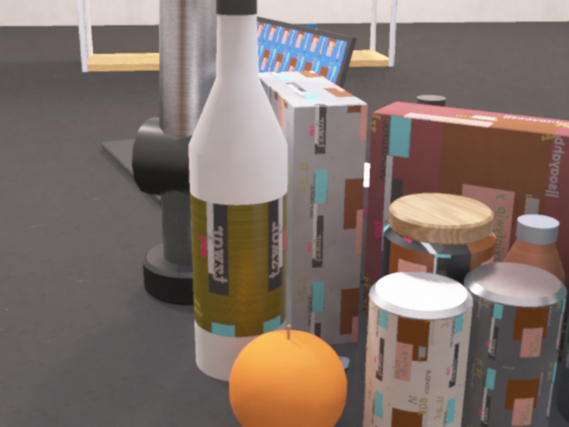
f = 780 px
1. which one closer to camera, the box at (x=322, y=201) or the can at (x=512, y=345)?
the can
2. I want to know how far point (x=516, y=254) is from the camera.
0.591 metres
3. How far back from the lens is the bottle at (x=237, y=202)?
0.574 metres
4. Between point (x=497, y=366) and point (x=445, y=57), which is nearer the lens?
point (x=497, y=366)
